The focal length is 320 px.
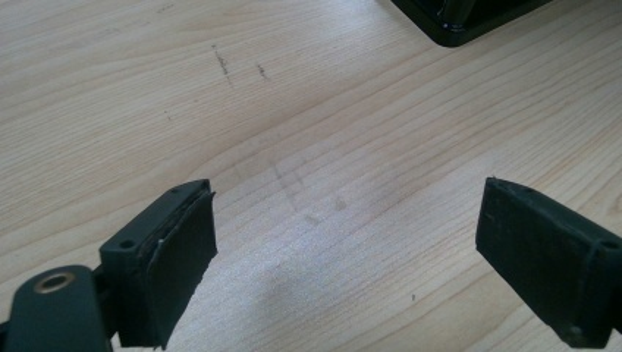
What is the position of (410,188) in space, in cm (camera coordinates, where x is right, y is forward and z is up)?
(5.1, 16.4, -0.6)

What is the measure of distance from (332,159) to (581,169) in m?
0.130

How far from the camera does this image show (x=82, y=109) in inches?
7.65

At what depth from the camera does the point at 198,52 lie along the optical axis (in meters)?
0.212

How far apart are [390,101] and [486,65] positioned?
0.222 ft

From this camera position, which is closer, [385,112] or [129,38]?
[385,112]

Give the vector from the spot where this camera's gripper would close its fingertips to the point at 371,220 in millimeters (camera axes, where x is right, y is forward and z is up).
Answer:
(20, 44, -15)

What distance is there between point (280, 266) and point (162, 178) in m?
0.081

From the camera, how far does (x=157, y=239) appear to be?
67 millimetres

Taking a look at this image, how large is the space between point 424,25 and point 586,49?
100 millimetres

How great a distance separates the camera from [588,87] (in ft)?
0.611

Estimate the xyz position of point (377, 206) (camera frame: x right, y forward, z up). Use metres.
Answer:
(0.033, 0.161, -0.015)

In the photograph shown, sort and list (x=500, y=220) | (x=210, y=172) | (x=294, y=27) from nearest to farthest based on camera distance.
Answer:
(x=500, y=220) → (x=210, y=172) → (x=294, y=27)

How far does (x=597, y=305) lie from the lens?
6.3cm

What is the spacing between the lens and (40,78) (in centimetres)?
20.6

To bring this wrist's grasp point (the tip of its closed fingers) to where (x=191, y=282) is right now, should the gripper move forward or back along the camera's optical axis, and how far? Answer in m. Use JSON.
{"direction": "back", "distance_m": 0.032}

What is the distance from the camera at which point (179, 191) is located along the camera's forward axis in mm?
86

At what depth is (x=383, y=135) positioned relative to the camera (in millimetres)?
178

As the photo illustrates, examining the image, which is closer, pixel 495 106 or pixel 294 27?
pixel 495 106

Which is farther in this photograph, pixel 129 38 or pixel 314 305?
pixel 129 38

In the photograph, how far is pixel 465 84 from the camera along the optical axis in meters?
0.191

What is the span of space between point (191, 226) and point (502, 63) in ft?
0.679

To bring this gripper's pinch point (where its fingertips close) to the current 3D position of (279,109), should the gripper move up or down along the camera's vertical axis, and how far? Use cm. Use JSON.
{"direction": "up", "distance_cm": 4.7}

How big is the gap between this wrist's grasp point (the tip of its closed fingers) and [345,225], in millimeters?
47

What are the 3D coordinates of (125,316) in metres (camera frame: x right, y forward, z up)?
(-0.038, 0.064, -0.028)

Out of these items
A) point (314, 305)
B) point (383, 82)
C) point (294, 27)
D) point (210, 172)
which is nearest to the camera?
point (314, 305)

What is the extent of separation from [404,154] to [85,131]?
185 millimetres
